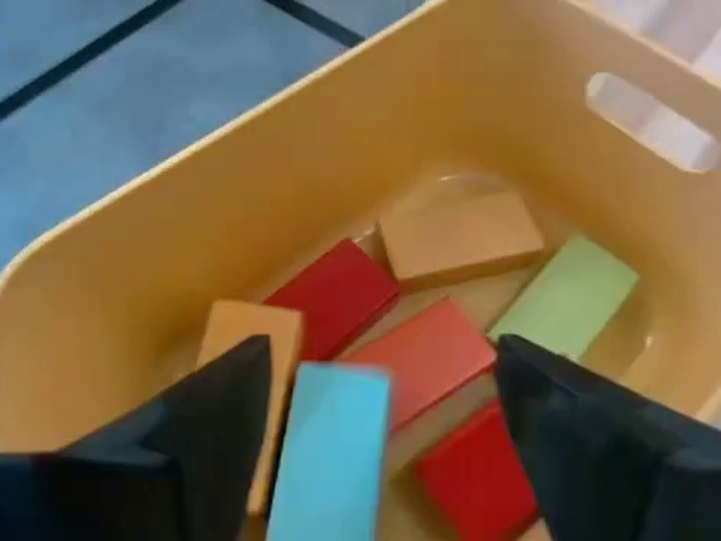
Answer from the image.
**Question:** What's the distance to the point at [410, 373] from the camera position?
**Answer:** Close to 0.16 m.

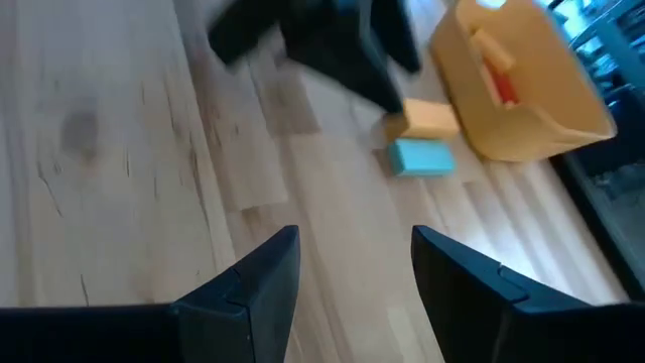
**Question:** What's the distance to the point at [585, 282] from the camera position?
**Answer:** Close to 0.34 m.

